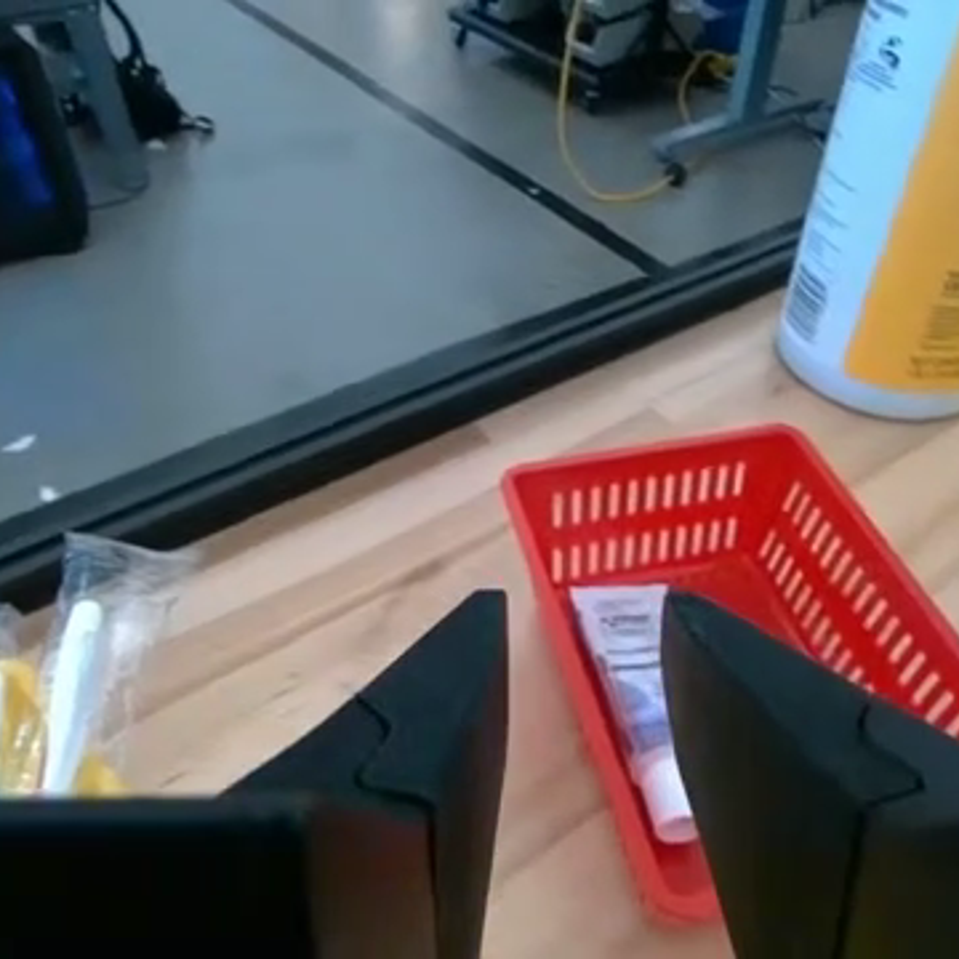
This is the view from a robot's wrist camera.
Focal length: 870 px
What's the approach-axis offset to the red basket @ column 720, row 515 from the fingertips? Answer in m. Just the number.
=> 0.205
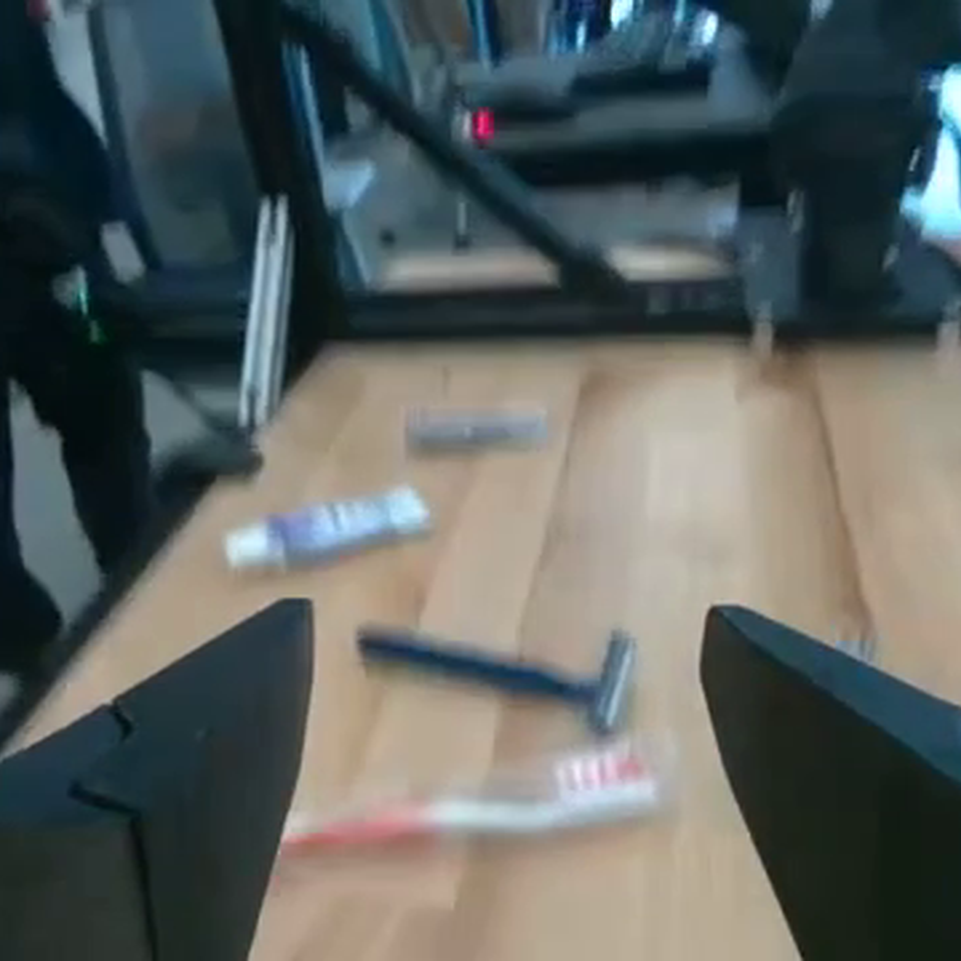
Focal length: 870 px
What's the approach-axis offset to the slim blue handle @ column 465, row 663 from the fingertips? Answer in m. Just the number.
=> 0.201
